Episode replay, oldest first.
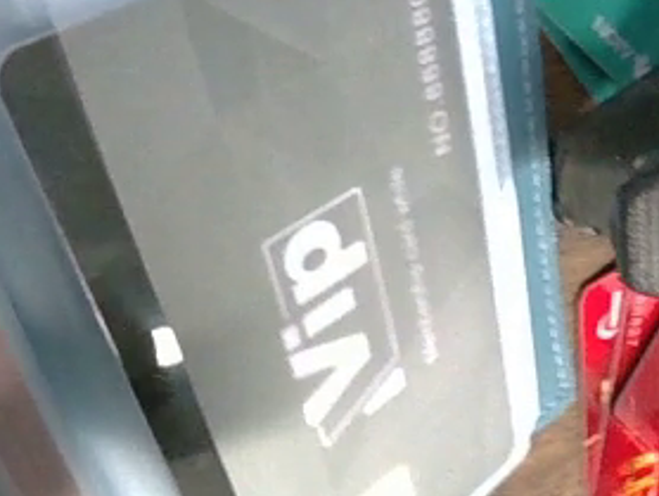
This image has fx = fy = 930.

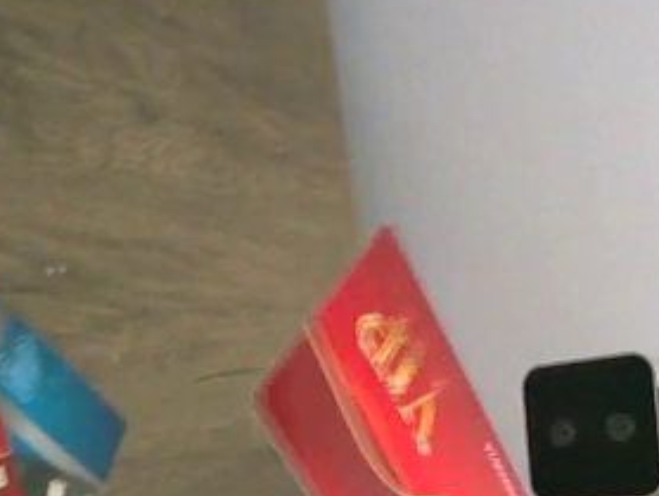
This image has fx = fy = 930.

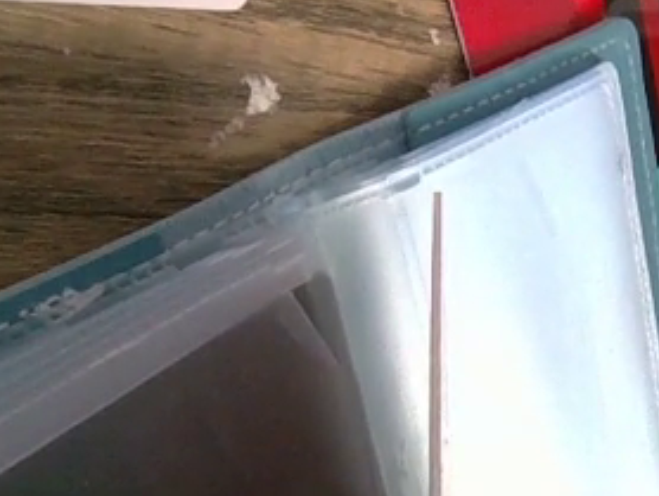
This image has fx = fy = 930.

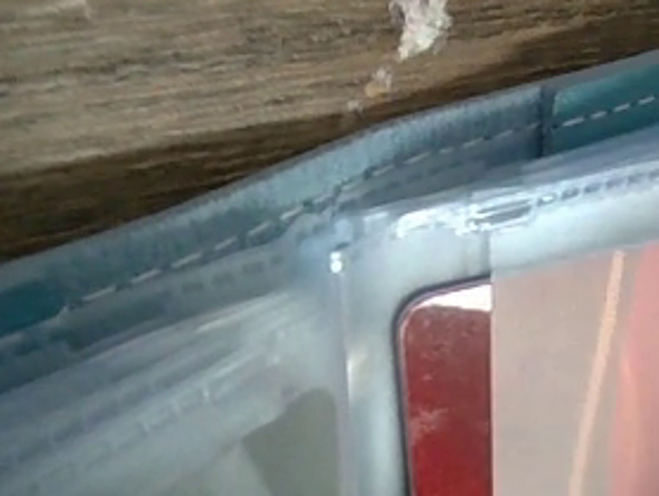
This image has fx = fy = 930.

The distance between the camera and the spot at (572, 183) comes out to 7.4cm.
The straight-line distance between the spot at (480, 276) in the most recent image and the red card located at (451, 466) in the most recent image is 1.8cm.
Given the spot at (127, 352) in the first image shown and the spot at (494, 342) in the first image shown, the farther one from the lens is the spot at (494, 342) in the first image shown.
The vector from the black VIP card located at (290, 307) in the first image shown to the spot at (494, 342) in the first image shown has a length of 4.1cm.
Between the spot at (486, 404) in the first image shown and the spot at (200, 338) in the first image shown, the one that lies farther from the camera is the spot at (486, 404) in the first image shown.
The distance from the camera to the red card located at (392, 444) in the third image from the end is 16.4cm.
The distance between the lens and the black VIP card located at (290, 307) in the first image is 10.8cm.
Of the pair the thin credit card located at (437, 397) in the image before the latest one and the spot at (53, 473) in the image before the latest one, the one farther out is the thin credit card located at (437, 397) in the image before the latest one.
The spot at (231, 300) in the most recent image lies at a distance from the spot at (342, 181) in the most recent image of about 1.2cm.
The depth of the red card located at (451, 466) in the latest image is 7.9cm.
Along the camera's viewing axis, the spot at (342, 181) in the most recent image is 7.0cm out.
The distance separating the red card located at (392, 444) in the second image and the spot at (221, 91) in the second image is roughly 48.1cm.
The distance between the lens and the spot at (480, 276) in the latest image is 7.3cm.
